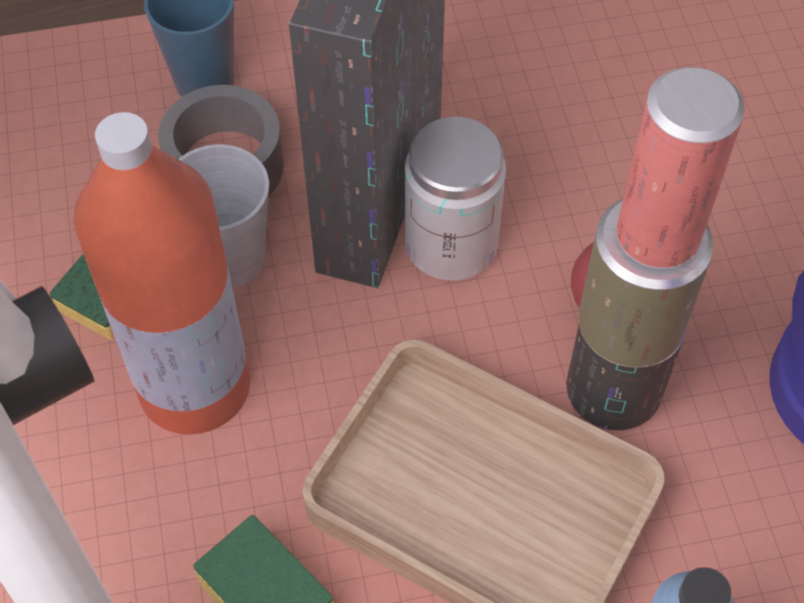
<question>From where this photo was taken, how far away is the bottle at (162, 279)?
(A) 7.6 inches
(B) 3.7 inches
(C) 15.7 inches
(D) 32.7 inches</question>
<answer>(D)</answer>
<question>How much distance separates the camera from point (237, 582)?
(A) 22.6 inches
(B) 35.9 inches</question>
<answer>(B)</answer>
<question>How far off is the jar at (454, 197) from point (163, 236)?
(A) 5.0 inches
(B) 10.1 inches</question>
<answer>(B)</answer>
